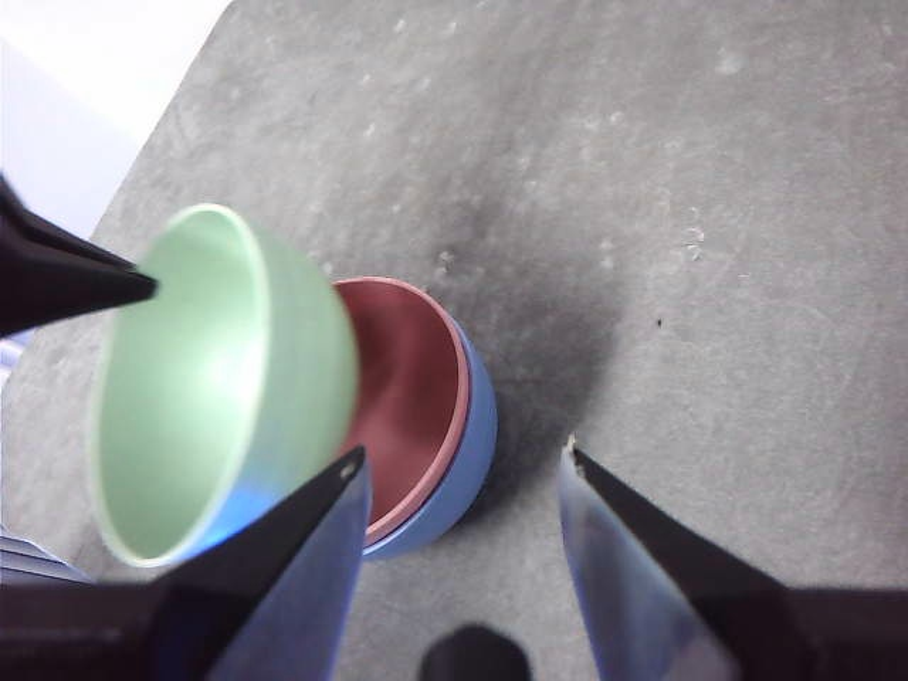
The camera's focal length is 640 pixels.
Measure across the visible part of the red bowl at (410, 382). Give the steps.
Physical span ~ 13.4 cm
Opposite edges: (413, 287), (424, 544)
Span in the image = sqrt((424 - 413)**2 + (544 - 287)**2) = 257 px
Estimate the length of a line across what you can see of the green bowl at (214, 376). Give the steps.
Physical span ~ 13.8 cm
Opposite edges: (142, 566), (289, 248)
Span in the image = sqrt((289 - 142)**2 + (566 - 248)**2) = 350 px
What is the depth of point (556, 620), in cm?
31.4
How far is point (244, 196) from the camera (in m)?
0.66
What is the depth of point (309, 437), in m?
0.25
